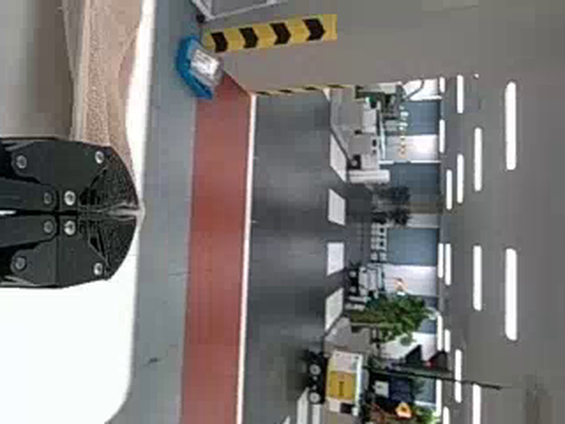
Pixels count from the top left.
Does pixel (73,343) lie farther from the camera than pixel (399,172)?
no
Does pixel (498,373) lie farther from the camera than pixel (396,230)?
no
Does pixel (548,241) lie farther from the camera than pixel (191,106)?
yes
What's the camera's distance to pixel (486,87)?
7.69 metres
